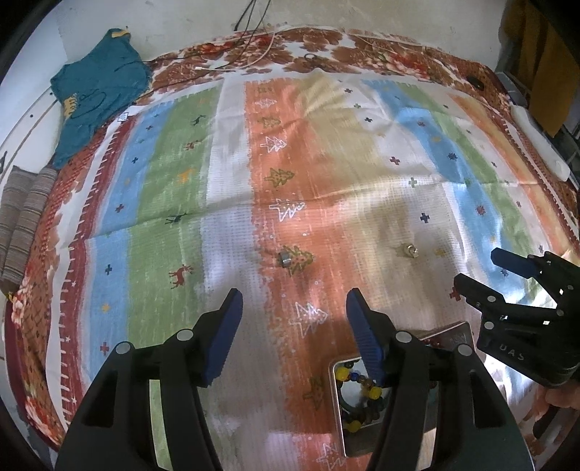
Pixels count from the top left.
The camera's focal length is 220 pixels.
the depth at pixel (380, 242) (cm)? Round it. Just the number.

26

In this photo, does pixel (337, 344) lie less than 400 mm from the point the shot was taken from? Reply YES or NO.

YES

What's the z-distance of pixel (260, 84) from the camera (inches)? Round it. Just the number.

17

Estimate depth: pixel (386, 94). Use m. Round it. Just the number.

0.44

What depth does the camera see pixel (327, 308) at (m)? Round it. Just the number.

0.23

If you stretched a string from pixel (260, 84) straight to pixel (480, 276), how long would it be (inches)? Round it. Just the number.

23

